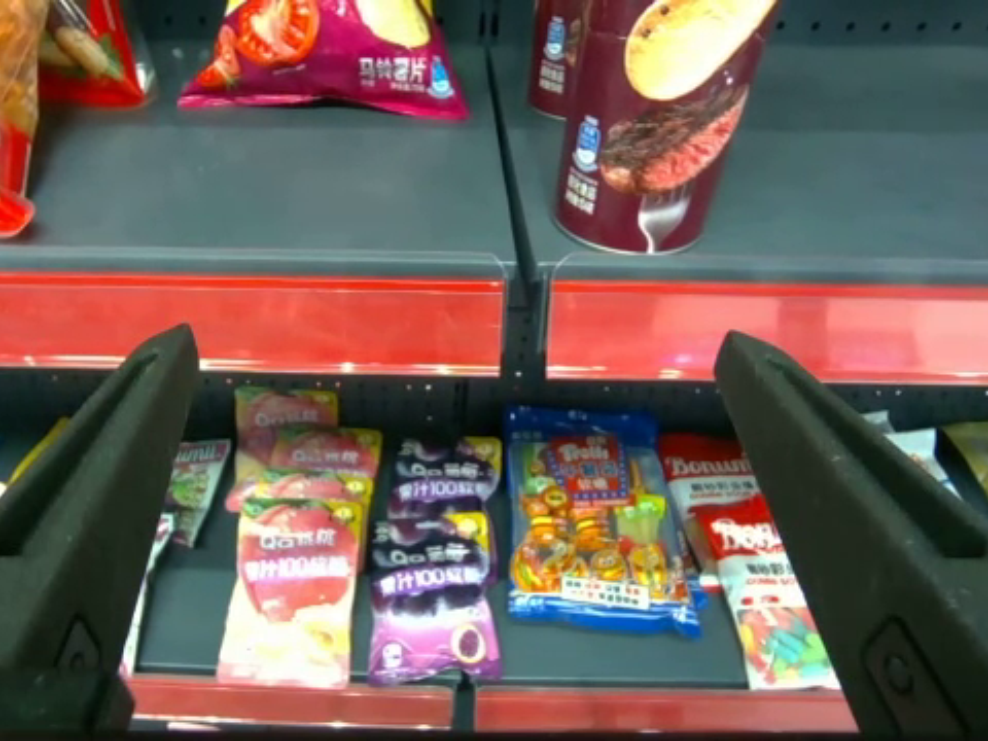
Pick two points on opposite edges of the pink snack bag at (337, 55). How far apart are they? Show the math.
Actual span ≈ 13.1 cm
Edge pixels: (215, 50), (449, 60)
Span in the image = √((449 - 215)² + (60 - 50)²) = 234 px
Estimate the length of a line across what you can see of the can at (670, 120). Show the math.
Actual span ≈ 6.1 cm
Edge pixels: (571, 101), (733, 133)
Span in the image = √((733 - 571)² + (133 - 101)²) = 165 px
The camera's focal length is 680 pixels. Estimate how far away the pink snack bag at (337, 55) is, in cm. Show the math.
Distance from the camera = focal length · actual span / span in the image = 680 · 13.1 / 234 = 38.1 cm
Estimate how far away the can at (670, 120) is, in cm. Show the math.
Distance from the camera = focal length · actual span / span in the image = 680 · 6.1 / 165 = 25.1 cm
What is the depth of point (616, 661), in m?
0.558
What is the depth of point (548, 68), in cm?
37.9
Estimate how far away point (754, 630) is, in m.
0.567
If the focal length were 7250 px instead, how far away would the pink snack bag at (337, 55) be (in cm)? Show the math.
Distance from the camera = focal length · actual span / span in the image = 7250 · 13.1 / 234 = 405.9 cm
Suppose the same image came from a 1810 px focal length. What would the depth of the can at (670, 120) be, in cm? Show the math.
Distance from the camera = focal length · actual span / span in the image = 1810 · 6.1 / 165 = 66.9 cm
